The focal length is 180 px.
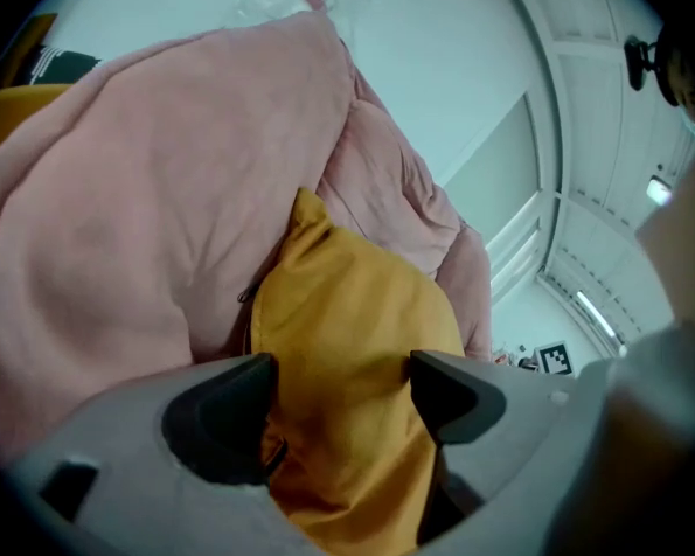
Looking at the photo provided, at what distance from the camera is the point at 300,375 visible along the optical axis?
7.6cm

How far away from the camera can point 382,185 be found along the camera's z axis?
0.696 feet

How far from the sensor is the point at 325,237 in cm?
12.5

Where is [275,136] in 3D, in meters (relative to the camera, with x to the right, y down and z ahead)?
(-0.040, -0.078, 0.076)

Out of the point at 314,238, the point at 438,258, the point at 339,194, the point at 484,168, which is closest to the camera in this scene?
the point at 314,238

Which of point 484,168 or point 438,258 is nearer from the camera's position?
point 438,258

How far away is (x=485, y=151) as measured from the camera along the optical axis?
3.196 ft

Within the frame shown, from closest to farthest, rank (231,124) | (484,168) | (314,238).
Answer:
(231,124)
(314,238)
(484,168)

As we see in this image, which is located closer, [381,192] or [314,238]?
[314,238]

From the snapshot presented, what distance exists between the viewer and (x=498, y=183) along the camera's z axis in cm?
124.7

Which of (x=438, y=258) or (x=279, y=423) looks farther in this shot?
(x=438, y=258)

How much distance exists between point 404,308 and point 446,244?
1.109ft

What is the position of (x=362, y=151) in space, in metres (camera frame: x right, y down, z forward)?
(0.019, -0.156, 0.186)

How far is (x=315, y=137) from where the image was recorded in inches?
4.79

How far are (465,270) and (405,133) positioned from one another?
78.8cm

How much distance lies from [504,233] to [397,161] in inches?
103.65

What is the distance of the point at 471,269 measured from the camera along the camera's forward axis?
0.389 metres

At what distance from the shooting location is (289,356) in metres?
0.079

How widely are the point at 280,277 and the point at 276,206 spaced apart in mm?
46

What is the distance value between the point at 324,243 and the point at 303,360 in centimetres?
7.5

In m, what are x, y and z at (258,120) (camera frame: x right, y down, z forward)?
(-0.043, -0.075, 0.061)

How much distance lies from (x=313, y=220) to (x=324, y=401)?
120mm

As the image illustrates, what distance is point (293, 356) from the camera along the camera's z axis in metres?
0.079
